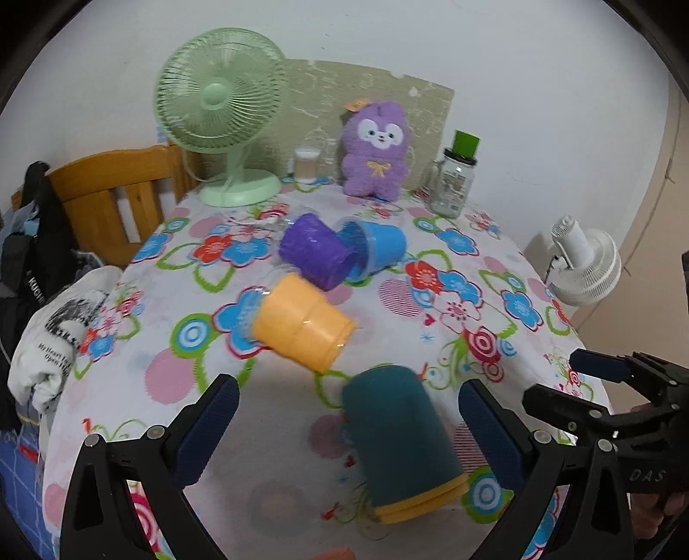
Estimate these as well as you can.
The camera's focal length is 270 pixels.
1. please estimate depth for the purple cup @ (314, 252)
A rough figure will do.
About 27 centimeters.
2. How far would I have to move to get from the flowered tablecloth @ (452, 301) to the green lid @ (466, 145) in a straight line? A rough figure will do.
About 32 centimeters.
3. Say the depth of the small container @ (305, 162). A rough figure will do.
About 50 centimeters.
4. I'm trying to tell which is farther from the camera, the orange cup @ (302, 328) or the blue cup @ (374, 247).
The blue cup.
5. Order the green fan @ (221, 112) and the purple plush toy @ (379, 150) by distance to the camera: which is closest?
The green fan.
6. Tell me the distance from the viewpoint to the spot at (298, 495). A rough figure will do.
About 15 centimeters.
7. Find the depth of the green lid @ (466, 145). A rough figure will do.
About 41 centimeters.
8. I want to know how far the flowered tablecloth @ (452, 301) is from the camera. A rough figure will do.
About 32 centimeters.
